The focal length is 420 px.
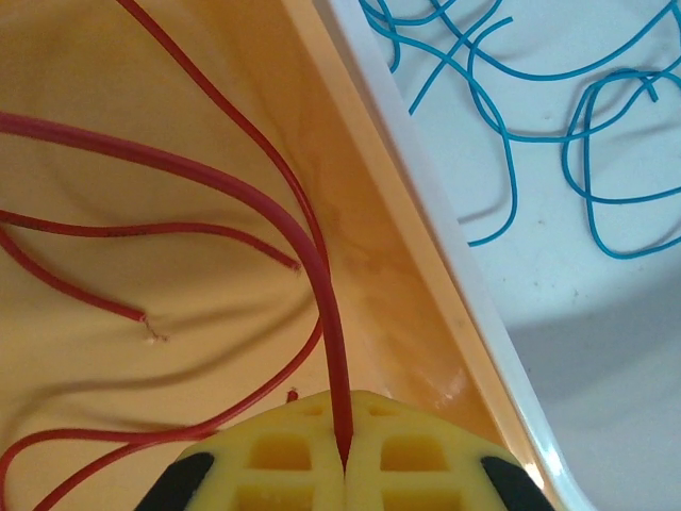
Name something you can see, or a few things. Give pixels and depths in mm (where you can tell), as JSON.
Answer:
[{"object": "orange tray", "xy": [403, 277], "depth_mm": 100}, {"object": "red cable", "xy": [319, 267]}]

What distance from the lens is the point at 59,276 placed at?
133 millimetres

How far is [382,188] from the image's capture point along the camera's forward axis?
0.087 m

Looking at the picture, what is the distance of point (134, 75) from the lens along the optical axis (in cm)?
13.2

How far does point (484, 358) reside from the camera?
0.299 ft

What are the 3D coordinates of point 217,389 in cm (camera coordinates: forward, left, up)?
(14.3, 4.2, -4.6)

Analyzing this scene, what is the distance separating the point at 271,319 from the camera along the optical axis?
14.5 cm

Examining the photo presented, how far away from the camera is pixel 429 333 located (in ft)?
0.340

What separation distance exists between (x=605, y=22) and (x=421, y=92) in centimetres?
8.1

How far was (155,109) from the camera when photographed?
0.441 feet

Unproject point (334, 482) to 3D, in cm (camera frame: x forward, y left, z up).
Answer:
(5.8, 0.1, -3.2)

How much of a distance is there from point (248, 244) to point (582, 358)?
138 mm

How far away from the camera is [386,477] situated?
5.9 cm

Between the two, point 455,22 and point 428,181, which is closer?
point 428,181

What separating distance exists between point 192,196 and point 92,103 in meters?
0.042

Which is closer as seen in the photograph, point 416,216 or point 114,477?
point 416,216

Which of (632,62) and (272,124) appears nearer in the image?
(272,124)

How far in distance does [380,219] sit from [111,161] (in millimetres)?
94
